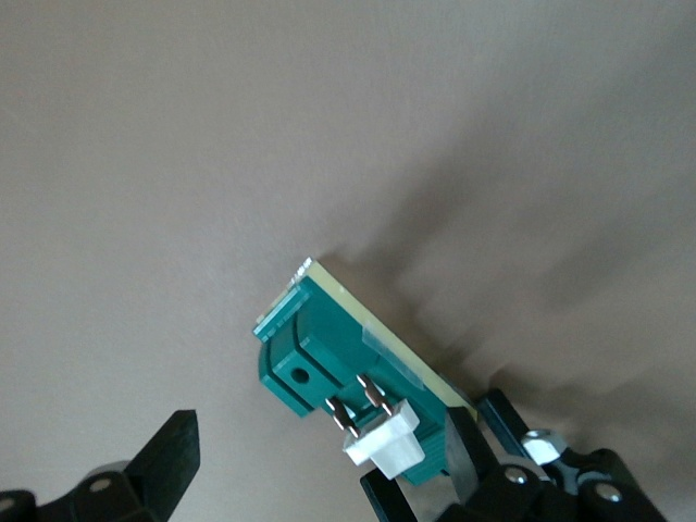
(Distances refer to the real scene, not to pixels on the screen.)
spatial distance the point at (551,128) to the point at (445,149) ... 4.2cm
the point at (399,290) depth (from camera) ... 20.9cm
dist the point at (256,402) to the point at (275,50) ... 19.9cm
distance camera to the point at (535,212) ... 17.9cm
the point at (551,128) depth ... 16.6cm
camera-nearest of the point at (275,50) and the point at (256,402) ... The point at (275,50)
